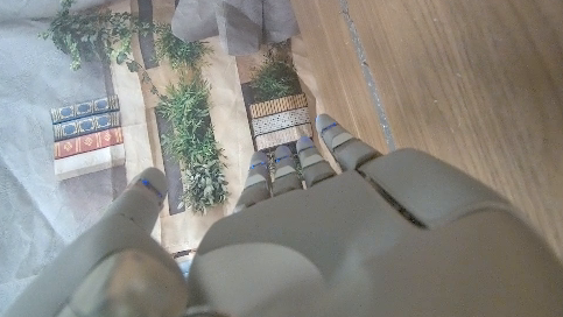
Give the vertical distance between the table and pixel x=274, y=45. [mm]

Around 63 millimeters.

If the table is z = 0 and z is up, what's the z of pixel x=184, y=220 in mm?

Around 337 millimeters.

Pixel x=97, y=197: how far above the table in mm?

Around 492 millimeters.

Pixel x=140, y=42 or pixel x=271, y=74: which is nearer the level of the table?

Pixel x=271, y=74.

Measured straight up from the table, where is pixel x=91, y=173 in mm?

Around 495 millimeters.

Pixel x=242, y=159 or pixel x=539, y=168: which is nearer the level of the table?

Pixel x=539, y=168.

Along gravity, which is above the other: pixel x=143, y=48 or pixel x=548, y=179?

Pixel x=143, y=48.

